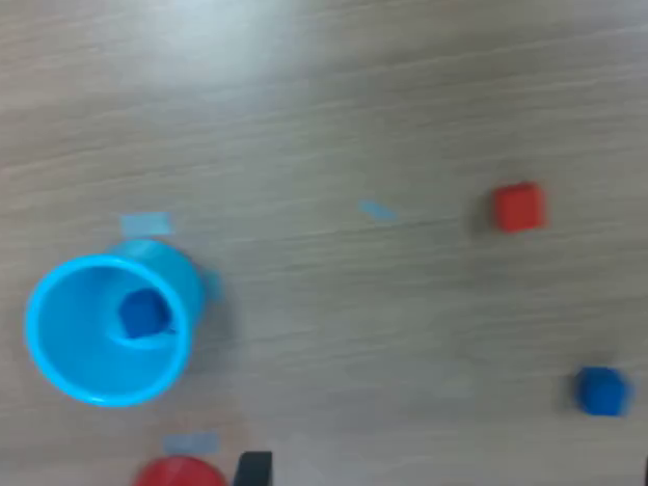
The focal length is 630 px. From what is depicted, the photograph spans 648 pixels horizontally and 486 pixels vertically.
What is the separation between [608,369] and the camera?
18.12 inches

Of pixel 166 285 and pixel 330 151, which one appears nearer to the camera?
pixel 166 285

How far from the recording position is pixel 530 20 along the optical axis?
15.51 inches

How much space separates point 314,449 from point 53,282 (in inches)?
9.16

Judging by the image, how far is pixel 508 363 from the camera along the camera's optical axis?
0.464 m

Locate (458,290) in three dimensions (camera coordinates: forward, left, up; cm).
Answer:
(44.9, -9.5, -3.3)

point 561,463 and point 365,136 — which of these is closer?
point 365,136

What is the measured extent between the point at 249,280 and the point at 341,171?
0.102m

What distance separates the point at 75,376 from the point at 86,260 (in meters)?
0.085

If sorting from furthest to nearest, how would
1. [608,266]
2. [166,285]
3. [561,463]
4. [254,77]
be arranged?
[561,463]
[608,266]
[254,77]
[166,285]

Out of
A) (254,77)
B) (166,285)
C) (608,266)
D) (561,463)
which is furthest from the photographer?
(561,463)

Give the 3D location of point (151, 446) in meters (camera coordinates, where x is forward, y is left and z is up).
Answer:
(0.496, 0.134, -0.158)

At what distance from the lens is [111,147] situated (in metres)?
0.428

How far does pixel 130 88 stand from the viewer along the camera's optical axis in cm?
41.6

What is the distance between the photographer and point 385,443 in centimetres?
48.8

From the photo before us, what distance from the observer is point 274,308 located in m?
0.458

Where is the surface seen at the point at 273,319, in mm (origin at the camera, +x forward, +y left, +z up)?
(461, 37, -56)

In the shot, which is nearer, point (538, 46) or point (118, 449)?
point (538, 46)

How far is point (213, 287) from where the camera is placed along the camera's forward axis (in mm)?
455

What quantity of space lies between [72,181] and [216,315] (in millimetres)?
135

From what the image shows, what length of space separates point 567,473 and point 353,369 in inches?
7.26

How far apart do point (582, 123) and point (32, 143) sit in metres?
0.361

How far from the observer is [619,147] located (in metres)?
0.415
